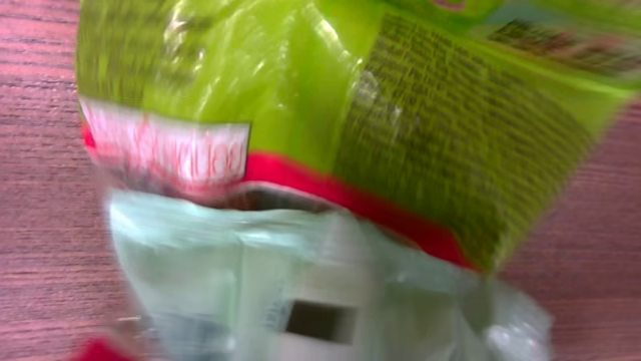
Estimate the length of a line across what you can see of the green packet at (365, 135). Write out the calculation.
Actual size ≈ 18.9 cm
Opposite edges: (84, 135), (600, 135)
Apparent size = 600 − 84 = 516 px
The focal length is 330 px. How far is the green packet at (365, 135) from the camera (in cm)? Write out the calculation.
Distance from the camera = focal length × actual size / apparent size = 330 × 18.9 / 516 = 12.1 cm
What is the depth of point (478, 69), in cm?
11.3
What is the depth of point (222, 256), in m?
0.100
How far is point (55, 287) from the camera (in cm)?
10.5
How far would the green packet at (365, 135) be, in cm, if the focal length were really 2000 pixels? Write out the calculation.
Distance from the camera = focal length × actual size / apparent size = 2000 × 18.9 / 516 = 73.3 cm
